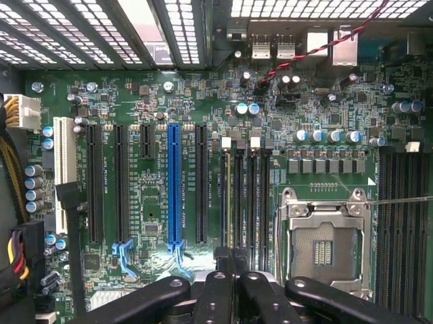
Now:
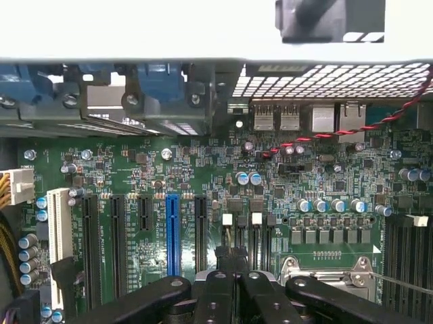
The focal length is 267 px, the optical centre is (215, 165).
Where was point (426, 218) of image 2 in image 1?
[418, 143]
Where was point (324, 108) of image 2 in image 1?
[318, 33]
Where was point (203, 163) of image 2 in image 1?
[203, 95]
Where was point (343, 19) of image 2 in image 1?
out of view
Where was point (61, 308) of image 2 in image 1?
[65, 232]
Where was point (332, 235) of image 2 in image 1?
[328, 165]
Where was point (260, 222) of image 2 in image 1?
[258, 146]
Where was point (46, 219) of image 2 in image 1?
[52, 147]
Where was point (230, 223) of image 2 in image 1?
[229, 146]
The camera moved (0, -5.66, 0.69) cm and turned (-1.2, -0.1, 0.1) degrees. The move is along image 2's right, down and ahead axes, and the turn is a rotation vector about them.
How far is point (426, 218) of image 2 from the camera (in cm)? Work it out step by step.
In image 1: (418, 143)
Lens distortion: small
Corrected for the turn = (418, 143) rotated by (1.2, 0.1, -0.1) degrees = (419, 137)
Disparity in y = 137 - 218 = -81 px
Pixels from centre = 137 - 165 = -28 px
Depth = (focal length × move down - pixels from centre × move ahead) / disparity = (267 × (-5.66) - (-28) × 0.69) / (-81) = (-1511.22 - (-19.32)) / (-81) = -1491.9 / (-81) = 18.4 cm
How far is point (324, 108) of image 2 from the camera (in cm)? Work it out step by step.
In image 1: (318, 33)
Lens distortion: small
Corrected for the turn = (318, 33) rotated by (1.2, 0.1, -0.1) degrees = (319, 26)
Disparity in y = 26 - 108 = -82 px
Pixels from centre = 26 - 165 = -139 px
Depth = (focal length × move down - pixels from centre × move ahead) / disparity = (267 × (-5.66) - (-139) × 0.69) / (-82) = (-1511.22 - (-95.91)) / (-82) = -1415.31 / (-82) = 17.3 cm
